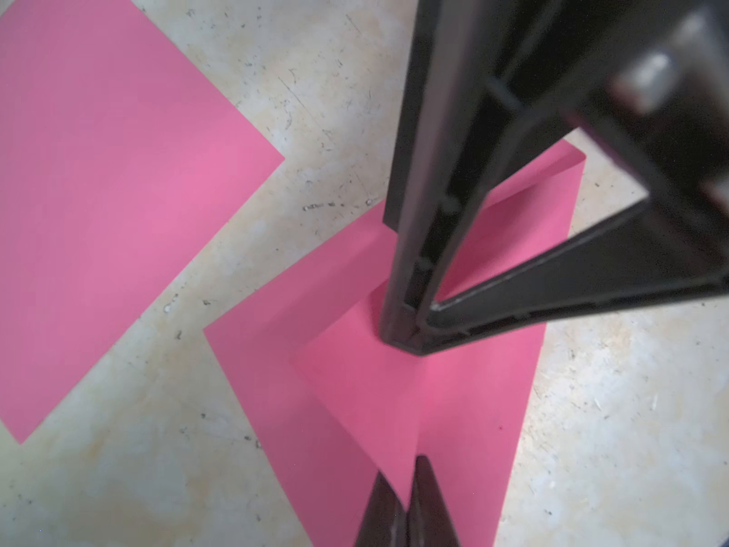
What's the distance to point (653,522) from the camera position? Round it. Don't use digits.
Eleven centimetres
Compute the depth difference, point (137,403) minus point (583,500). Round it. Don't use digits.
Four centimetres
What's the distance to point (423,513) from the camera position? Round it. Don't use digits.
Six centimetres
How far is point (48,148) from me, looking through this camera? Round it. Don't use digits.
Eighteen centimetres
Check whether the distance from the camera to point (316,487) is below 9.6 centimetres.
No
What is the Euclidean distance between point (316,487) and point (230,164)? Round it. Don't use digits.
Fifteen centimetres
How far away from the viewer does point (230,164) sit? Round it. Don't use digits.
Sixteen centimetres
